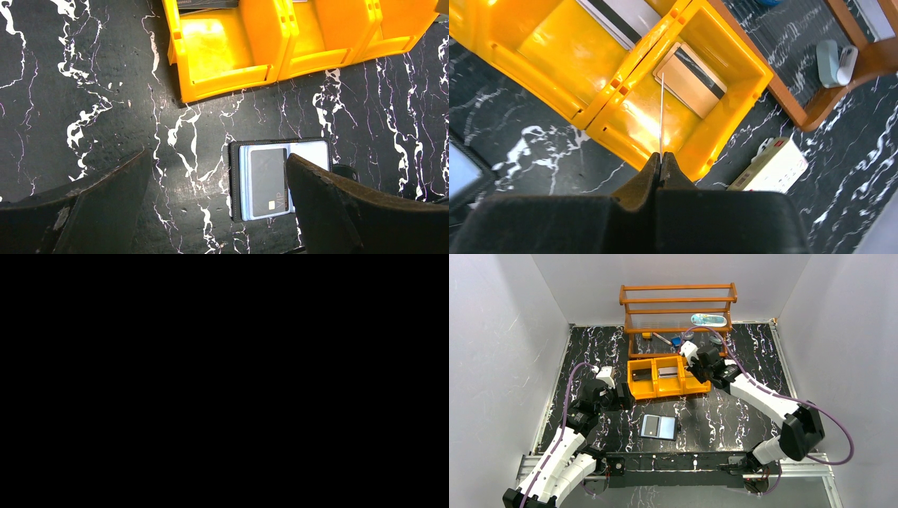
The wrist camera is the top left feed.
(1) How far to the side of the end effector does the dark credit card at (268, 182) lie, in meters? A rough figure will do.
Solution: Just about 0.07 meters to the right.
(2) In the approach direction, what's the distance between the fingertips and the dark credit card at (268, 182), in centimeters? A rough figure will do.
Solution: Estimated 6 centimeters.
